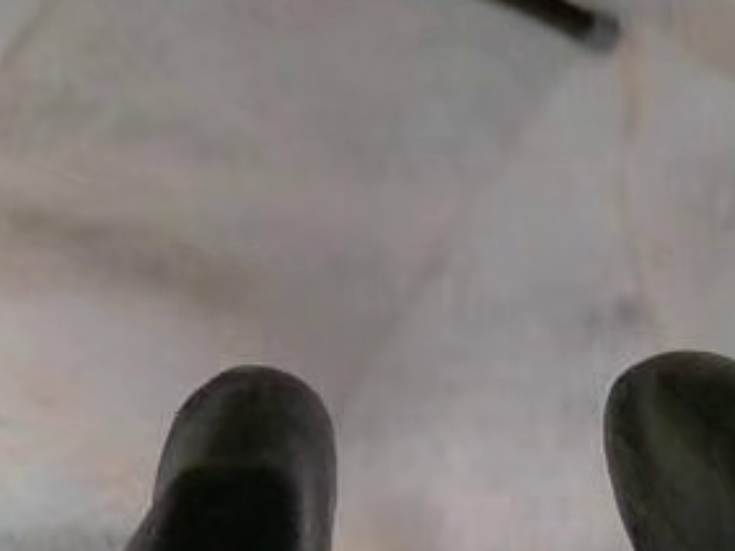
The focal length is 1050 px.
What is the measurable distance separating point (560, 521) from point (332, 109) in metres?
0.298

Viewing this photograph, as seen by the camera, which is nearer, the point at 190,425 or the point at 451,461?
the point at 190,425

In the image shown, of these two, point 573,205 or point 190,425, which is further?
point 573,205

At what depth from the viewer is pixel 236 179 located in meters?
0.681

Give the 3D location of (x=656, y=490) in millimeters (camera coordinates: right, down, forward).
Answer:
(25, 19, 92)

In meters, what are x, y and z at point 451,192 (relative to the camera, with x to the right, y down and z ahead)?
(0.053, -0.052, 0.678)

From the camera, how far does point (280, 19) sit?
2.302 feet

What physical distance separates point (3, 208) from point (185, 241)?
122mm

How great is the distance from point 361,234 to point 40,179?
8.38 inches

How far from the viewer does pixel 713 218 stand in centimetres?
67.4

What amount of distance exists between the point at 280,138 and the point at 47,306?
0.185 metres

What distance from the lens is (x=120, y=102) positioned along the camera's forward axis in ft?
2.277

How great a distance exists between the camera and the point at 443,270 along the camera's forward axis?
0.668 meters

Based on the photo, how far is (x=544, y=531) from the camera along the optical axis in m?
0.635

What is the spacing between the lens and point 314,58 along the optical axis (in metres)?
0.696

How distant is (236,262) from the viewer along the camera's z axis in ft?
2.200

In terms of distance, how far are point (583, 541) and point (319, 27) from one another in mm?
370

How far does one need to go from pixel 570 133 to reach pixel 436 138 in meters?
0.086

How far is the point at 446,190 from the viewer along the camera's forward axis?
67.8 centimetres

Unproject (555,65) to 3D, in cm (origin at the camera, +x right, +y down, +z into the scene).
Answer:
(12.1, -13.4, 69.4)

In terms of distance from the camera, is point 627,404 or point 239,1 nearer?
point 627,404
